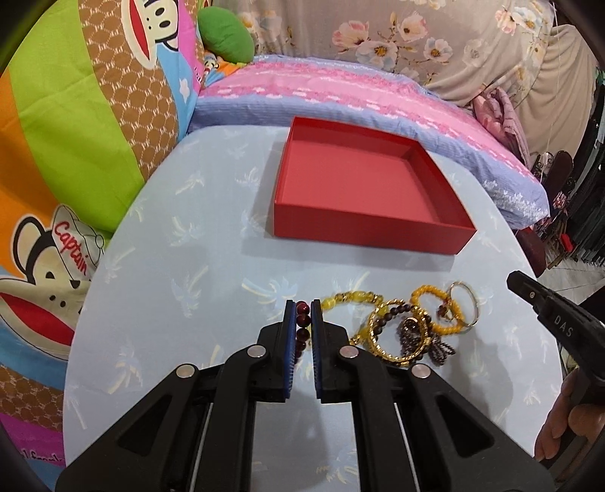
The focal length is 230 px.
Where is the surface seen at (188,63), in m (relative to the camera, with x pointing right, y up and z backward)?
(-0.263, 0.422, -0.364)

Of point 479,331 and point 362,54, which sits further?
point 362,54

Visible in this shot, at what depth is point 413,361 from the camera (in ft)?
0.566

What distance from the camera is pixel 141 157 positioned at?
0.280 m

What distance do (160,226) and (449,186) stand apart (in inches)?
15.53

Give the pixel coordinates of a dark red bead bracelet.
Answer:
[302,323]

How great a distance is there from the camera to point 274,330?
8.9 centimetres

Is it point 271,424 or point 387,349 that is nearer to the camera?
point 271,424

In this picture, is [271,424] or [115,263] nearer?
[271,424]

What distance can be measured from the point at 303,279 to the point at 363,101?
0.553m

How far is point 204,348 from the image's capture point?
171 millimetres

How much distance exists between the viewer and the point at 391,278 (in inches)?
9.27

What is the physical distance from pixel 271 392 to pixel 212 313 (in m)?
0.151

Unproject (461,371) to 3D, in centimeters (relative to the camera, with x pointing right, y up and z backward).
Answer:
(16.3, -12.9, -17.2)

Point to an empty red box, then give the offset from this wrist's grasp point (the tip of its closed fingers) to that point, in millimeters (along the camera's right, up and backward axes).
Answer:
(362, 189), offset (88, 117, -194)

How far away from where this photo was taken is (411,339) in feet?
0.616

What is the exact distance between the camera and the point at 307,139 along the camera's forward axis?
0.393 meters

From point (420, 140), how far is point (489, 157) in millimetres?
279

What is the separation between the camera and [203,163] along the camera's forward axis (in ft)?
1.093
